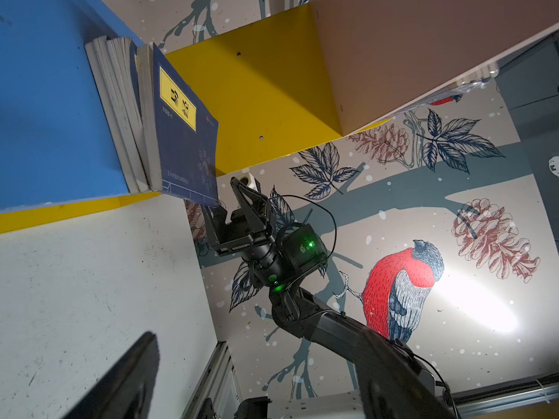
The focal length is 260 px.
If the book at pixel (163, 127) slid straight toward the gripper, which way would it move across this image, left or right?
right
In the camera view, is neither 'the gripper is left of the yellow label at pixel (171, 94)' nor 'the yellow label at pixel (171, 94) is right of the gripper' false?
no
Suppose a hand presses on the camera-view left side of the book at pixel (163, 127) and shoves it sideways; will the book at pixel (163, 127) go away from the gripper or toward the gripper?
toward the gripper
